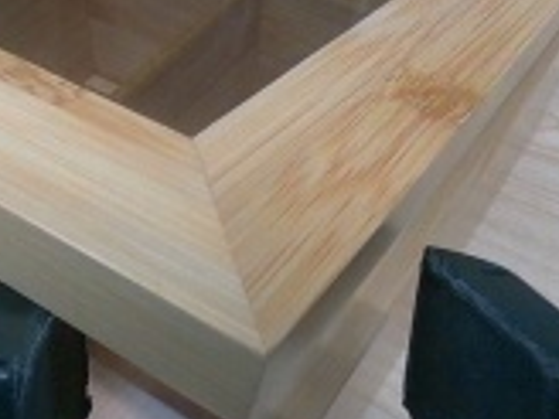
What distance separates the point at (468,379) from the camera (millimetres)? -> 89
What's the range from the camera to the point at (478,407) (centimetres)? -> 8.7
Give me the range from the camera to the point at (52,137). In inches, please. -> 3.5
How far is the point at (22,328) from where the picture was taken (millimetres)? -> 78
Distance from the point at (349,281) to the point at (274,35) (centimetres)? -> 15.1
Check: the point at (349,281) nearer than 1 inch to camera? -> No
